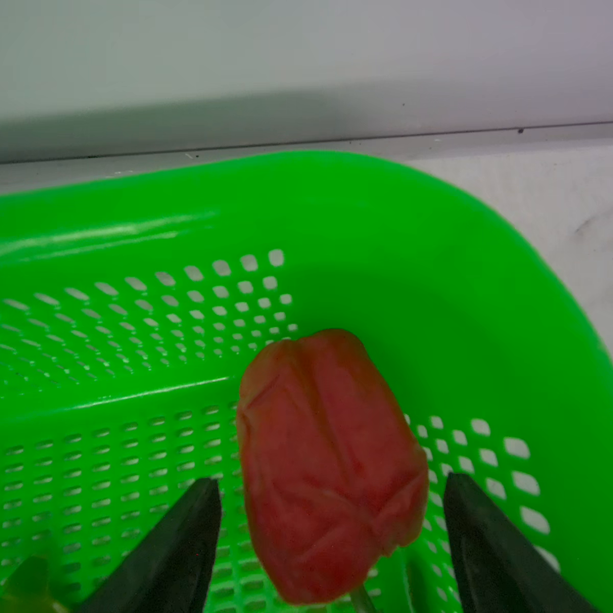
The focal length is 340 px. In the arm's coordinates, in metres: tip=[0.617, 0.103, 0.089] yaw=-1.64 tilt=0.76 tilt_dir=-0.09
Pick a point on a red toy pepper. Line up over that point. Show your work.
Red toy pepper: at (333, 461)
Spot straight below the gripper: (325, 488)
Error right in the picture ≈ 0.003 m
Error up in the picture ≈ 0.007 m
Picture right, in the arm's axes = (cos(yaw), sin(yaw)) = (cos(-1.64), sin(-1.64)) = (-0.069, -0.998)
Picture up, in the arm's axes = (-sin(yaw), cos(yaw)) = (0.998, -0.069)
Move = error right × picture right + error up × picture up = 0.003 × (-0.069, -0.998) + 0.007 × (0.998, -0.069) = (0.007, -0.003) m
Goal = tip + move = (0.617, 0.103) + (0.007, -0.003) = (0.624, 0.100) m
Distance to move = √(0.007² + (-0.003)²) = 0.008 m
Lined up already (within 0.02 m)? 0.008 < 0.02, so yes
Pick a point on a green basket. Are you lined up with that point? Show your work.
Green basket: at (61, 322)
Spot straight below the gripper: (325, 488)
Error right in the picture ≈ -0.076 m
Error up in the picture ≈ 0.044 m
Picture right, in the arm's axes = (cos(yaw), sin(yaw)) = (cos(-1.64), sin(-1.64)) = (-0.069, -0.998)
Picture up, in the arm's axes = (-sin(yaw), cos(yaw)) = (0.998, -0.069)
Move = error right × picture right + error up × picture up = -0.076 × (-0.069, -0.998) + 0.044 × (0.998, -0.069) = (0.049, 0.073) m
Goal = tip + move = (0.617, 0.103) + (0.049, 0.073) = (0.666, 0.176) m
Distance to move = √(0.049² + 0.073²) = 0.088 m
Lined up (within 0.02 m)? 0.088 ≥ 0.02, so no
